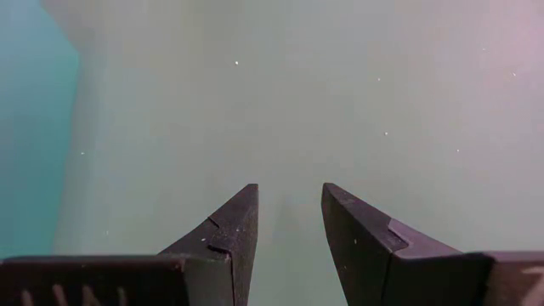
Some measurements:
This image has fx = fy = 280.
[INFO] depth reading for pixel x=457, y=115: 16.1 cm.
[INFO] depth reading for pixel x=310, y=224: 14.7 cm.
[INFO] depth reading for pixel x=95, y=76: 19.2 cm.
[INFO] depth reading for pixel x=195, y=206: 15.5 cm.
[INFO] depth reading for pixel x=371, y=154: 15.8 cm.
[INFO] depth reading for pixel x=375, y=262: 6.7 cm.
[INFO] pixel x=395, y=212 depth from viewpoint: 14.6 cm.
